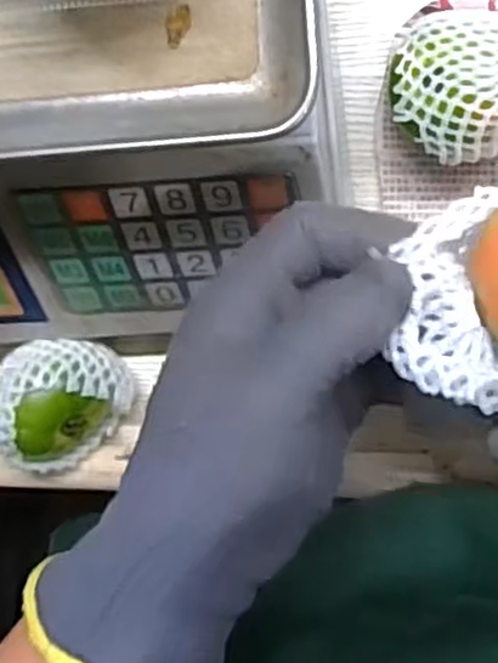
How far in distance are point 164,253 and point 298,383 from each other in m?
0.118

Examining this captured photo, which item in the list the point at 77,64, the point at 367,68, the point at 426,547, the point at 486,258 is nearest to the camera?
the point at 486,258

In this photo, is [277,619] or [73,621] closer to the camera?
[73,621]

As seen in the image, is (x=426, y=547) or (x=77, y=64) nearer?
(x=77, y=64)

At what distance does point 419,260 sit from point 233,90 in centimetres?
8.3

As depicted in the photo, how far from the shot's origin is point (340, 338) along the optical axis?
0.785 feet

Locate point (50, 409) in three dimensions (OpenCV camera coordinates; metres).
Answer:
(-0.084, 0.030, 0.376)

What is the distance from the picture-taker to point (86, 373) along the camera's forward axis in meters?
0.377

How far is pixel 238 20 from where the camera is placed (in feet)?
0.839

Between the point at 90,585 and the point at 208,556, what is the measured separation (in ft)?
0.130

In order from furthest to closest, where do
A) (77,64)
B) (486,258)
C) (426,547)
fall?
(426,547)
(77,64)
(486,258)

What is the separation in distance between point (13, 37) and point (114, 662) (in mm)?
197

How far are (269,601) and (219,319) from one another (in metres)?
0.141

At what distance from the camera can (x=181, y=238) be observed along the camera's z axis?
0.326 m

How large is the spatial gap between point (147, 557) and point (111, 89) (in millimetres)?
147

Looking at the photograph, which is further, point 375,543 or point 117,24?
point 375,543

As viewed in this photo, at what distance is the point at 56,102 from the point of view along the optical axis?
274mm

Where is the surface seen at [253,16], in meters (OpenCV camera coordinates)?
(0.001, -0.104, 0.254)

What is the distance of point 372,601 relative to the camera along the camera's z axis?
1.072ft

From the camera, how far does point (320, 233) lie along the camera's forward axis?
25.6 centimetres

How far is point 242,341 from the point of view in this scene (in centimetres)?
24.6

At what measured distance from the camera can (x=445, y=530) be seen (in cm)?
31.1

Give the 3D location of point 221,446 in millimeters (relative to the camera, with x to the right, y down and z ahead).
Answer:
(-7, 30, 240)
